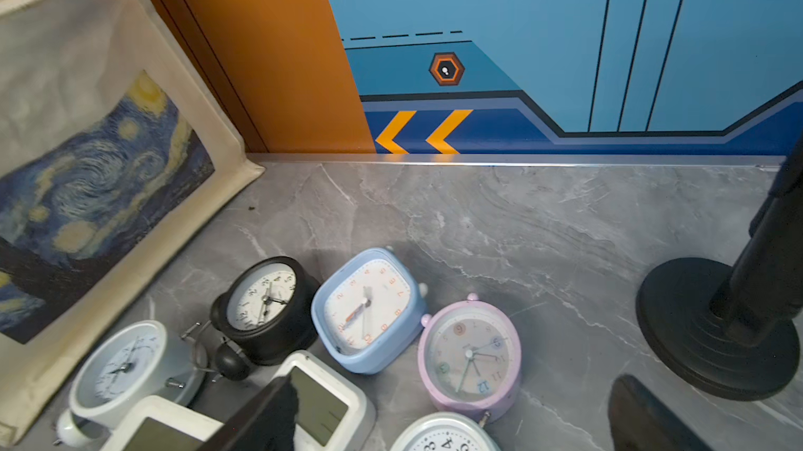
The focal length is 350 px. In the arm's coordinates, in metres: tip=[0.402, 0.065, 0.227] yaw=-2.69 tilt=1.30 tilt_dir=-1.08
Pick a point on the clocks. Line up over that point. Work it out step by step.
Clocks: pixel (368, 316)
Spot straight below the gripper: below the picture
Error right in the picture ≈ -0.103 m
Error up in the picture ≈ 0.131 m
Picture right, in the arm's axes = (cos(yaw), sin(yaw)) = (cos(-2.69), sin(-2.69)) = (-0.900, -0.436)
Picture up, in the arm's axes = (-sin(yaw), cos(yaw)) = (0.436, -0.900)
Move = error right × picture right + error up × picture up = -0.103 × (-0.900, -0.436) + 0.131 × (0.436, -0.900) = (0.150, -0.073) m
New position = tip + move = (0.402, 0.065) + (0.150, -0.073) = (0.552, -0.008) m
Length of the move = √(0.150² + (-0.073)²) = 0.167 m
Lined up to begin with (within 0.02 m)? 0.167 ≥ 0.02, so no
